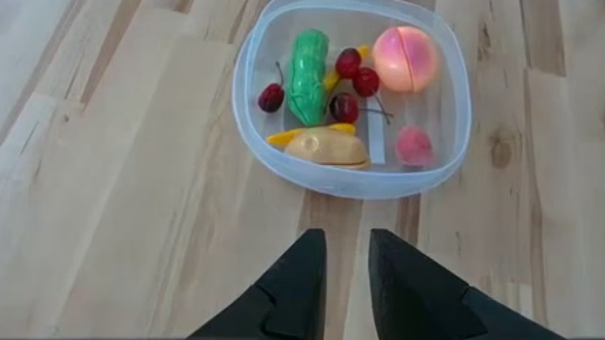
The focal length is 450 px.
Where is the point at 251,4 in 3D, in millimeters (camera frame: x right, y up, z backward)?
(-46, 151, -409)

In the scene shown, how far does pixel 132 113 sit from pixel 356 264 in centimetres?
20.2

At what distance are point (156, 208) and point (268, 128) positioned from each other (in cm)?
10.2

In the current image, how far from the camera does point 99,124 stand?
0.338 metres

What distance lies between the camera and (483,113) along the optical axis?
0.380 metres

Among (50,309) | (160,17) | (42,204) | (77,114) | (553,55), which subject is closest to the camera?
(50,309)

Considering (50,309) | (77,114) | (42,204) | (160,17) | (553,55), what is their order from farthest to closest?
1. (553,55)
2. (160,17)
3. (77,114)
4. (42,204)
5. (50,309)

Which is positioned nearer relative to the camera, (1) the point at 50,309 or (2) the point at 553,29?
(1) the point at 50,309

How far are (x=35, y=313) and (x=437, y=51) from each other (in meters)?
0.334

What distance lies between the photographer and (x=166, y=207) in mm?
314

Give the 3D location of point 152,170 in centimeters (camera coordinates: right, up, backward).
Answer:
(-10.8, 0.0, -32.5)

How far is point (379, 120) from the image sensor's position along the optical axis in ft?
1.181

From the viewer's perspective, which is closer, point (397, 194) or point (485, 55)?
point (397, 194)

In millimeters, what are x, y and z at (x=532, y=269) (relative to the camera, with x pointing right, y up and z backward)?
(169, -73, -320)

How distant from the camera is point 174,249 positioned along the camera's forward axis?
0.301m

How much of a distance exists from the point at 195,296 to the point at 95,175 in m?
0.114

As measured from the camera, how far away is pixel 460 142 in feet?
1.015

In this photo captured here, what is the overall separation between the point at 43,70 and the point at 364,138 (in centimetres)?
25.7

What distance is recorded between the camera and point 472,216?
335mm

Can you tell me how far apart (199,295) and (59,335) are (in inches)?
3.31

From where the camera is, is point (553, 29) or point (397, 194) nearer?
point (397, 194)

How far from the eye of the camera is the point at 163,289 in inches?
11.36

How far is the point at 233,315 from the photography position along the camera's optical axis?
64mm
